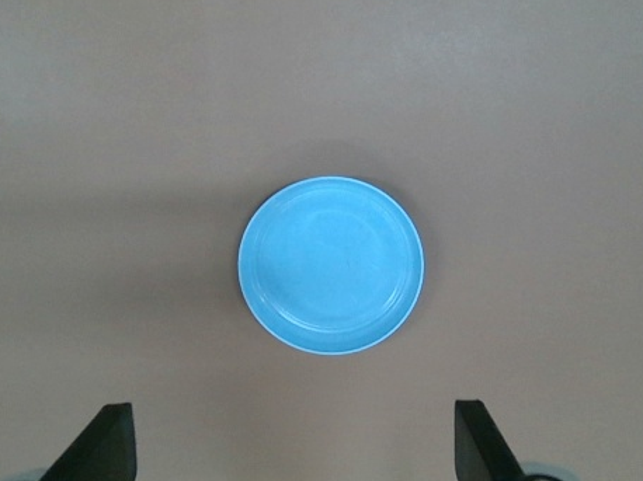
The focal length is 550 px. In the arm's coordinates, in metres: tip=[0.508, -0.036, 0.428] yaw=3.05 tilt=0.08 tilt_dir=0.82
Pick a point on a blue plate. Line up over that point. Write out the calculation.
Blue plate: at (332, 265)
Going straight down, the gripper lands at: (335, 199)
Gap right in the image: about -0.004 m
Gap up in the image: about -0.073 m
Image right, in the arm's axes = (cos(yaw), sin(yaw)) = (cos(3.05), sin(3.05)) = (-0.996, 0.091)
Image up, in the arm's axes = (-sin(yaw), cos(yaw)) = (-0.091, -0.996)
Move = gap right * image right + gap up * image up = -0.004 * (-0.996, 0.091) + (-0.073) * (-0.091, -0.996) = (0.011, 0.072) m
New position = tip + move = (0.508, -0.036) + (0.011, 0.072) = (0.519, 0.036) m
Length of the move = sqrt(0.011^2 + 0.072^2) = 0.073 m
Lined up before the move (within 0.02 m)? 0.073 >= 0.02, so no
